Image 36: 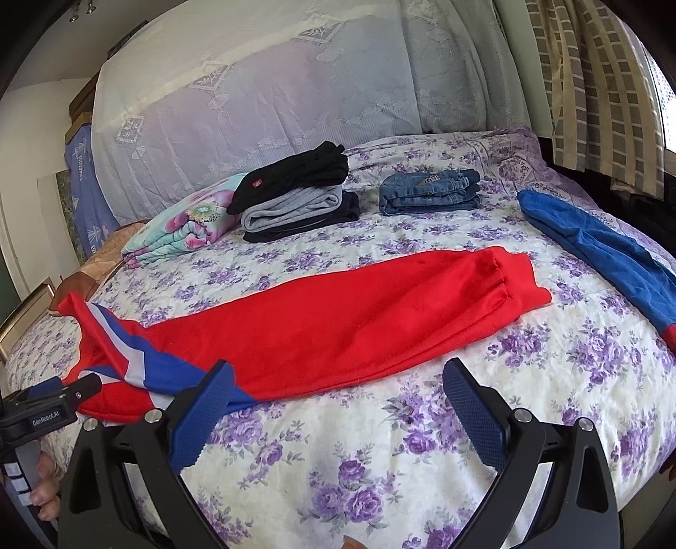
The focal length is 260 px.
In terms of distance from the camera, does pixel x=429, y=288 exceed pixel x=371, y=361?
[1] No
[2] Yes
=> 2
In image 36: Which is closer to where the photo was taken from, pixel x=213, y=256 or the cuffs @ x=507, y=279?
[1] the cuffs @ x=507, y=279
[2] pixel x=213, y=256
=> 1
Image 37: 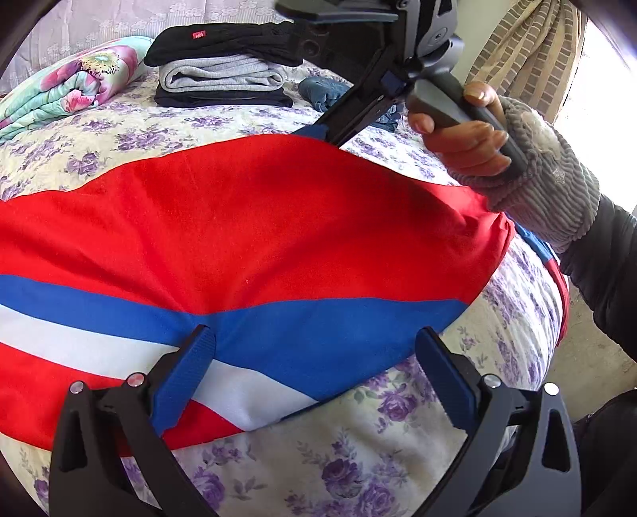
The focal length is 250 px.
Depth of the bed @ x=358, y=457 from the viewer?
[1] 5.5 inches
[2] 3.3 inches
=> 2
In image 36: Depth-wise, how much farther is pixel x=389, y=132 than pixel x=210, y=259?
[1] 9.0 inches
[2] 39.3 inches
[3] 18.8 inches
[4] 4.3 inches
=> 1
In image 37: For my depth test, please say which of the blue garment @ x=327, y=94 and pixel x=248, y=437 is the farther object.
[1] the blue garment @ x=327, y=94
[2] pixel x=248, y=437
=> 1
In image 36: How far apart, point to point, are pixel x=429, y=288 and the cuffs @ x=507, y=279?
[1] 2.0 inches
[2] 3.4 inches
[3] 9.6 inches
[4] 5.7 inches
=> 2
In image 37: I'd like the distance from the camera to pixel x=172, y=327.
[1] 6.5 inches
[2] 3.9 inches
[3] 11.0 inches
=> 2
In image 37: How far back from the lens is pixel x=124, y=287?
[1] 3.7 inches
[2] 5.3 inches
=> 1
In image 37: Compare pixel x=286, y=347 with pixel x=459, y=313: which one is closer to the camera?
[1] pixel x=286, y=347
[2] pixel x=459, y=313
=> 1
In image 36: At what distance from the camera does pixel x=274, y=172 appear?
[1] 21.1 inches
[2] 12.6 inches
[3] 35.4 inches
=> 1
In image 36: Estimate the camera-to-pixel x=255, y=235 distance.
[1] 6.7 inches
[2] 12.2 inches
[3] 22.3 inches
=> 3
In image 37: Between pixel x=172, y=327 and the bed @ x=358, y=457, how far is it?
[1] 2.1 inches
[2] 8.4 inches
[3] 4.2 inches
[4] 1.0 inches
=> 3
